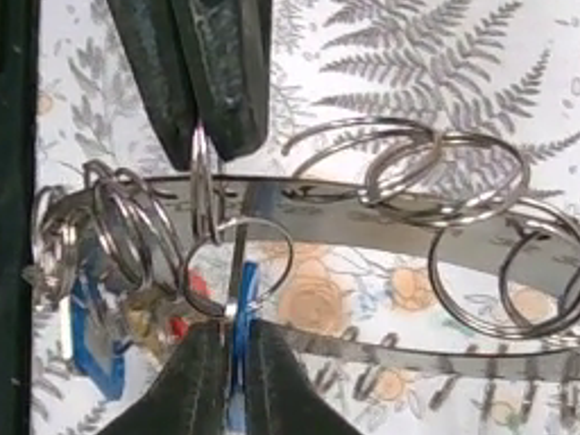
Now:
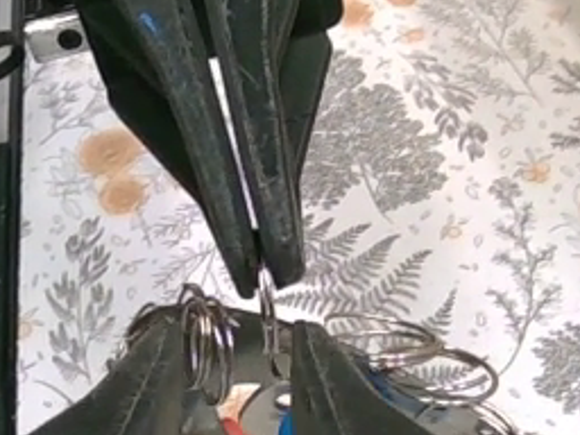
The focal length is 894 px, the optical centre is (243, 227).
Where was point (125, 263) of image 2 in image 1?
hidden
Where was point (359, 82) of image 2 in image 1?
out of view
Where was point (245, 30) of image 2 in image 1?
moved
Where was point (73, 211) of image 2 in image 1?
out of view
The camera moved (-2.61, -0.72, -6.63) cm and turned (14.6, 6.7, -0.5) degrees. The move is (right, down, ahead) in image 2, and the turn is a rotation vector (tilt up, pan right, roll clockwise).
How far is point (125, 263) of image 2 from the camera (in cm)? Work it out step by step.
Same point in image 1: hidden, so can't triangulate
Depth ≈ 49.8 cm
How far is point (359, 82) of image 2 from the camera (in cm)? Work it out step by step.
Same point in image 1: out of view, so can't triangulate
Depth ≈ 57.9 cm
